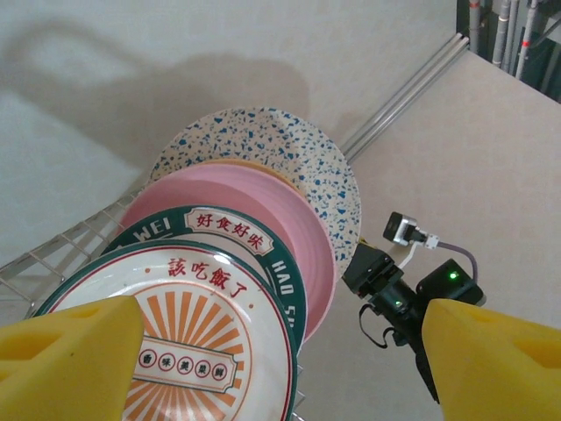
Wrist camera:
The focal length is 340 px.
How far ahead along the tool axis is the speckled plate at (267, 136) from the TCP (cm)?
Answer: 31.3 centimeters
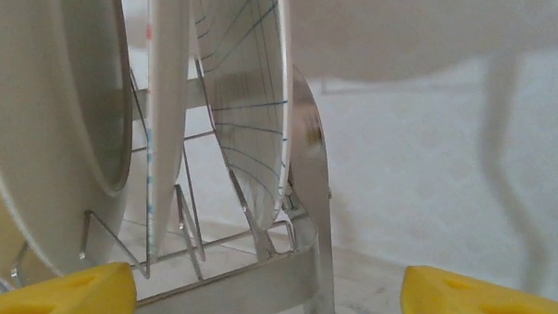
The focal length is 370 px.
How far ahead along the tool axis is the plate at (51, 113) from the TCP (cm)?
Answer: 4.4 centimeters
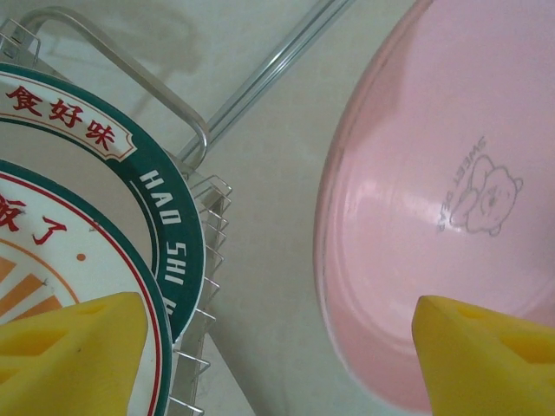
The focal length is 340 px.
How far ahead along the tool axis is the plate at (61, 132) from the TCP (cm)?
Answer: 8.0 centimeters
